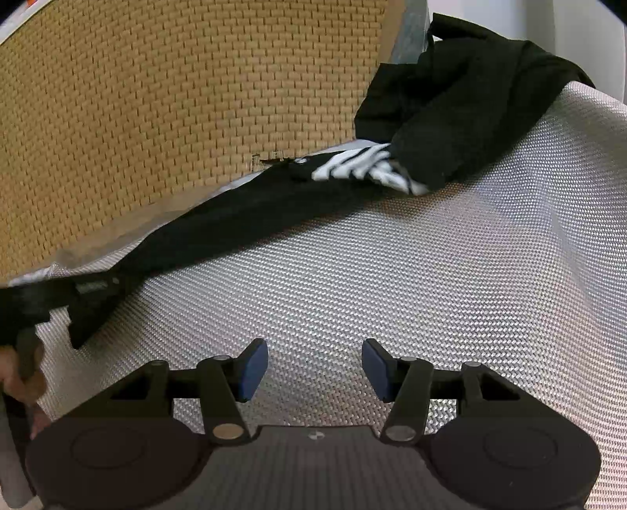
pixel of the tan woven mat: (176, 98)
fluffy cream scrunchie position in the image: fluffy cream scrunchie not found
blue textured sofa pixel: no blue textured sofa in this image
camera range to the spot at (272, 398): 153 mm
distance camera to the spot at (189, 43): 226 mm
